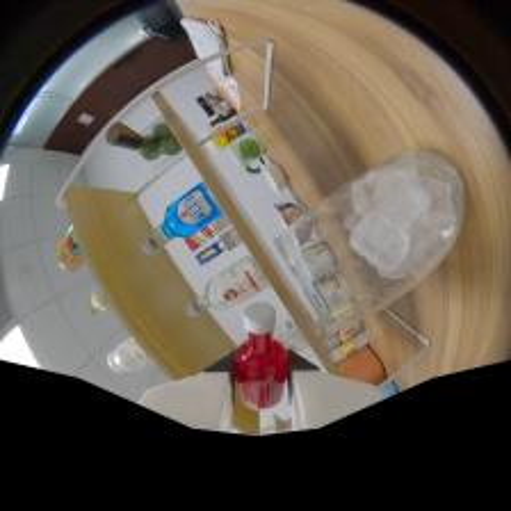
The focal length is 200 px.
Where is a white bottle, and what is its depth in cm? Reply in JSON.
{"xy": [242, 279], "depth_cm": 18.6}
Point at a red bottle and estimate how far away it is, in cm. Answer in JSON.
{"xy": [261, 363], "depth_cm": 10.0}
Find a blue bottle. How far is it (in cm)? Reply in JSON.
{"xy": [195, 208], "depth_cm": 17.2}
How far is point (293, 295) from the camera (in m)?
0.189
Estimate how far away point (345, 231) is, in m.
0.076
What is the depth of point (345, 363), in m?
0.651
